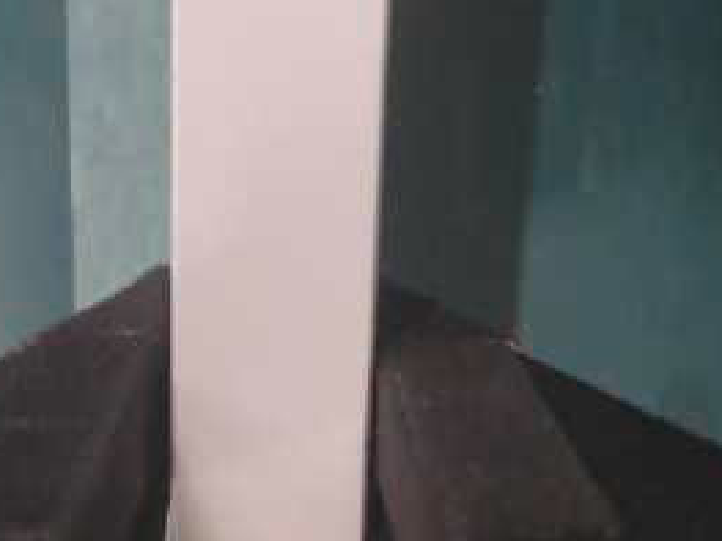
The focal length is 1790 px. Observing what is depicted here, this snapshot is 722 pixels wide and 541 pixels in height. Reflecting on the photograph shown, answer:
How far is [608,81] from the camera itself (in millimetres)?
164

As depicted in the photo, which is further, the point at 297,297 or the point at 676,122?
the point at 676,122

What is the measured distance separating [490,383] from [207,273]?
21mm

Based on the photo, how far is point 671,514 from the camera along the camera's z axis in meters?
0.09

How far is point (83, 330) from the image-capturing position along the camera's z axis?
0.13 meters

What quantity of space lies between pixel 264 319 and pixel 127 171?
0.149ft

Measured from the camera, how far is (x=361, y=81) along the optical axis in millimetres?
119

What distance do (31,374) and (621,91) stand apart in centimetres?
7.0

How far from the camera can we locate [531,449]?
10.6cm

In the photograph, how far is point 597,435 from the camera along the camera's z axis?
108 millimetres

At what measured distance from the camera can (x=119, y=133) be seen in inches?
6.47

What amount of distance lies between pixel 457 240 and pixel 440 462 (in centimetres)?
6.7

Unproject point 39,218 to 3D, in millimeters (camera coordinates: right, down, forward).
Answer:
(-30, -5, 168)

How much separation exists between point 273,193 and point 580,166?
5.3 cm

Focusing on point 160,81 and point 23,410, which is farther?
point 160,81

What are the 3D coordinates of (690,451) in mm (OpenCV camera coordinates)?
(19, 10, 105)

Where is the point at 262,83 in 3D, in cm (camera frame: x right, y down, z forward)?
(-0.7, -1.2, 11.9)

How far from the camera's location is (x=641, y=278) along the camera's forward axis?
173 mm

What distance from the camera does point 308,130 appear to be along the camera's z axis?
120 mm

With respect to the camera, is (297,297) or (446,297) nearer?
(297,297)

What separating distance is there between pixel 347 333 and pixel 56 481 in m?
0.03
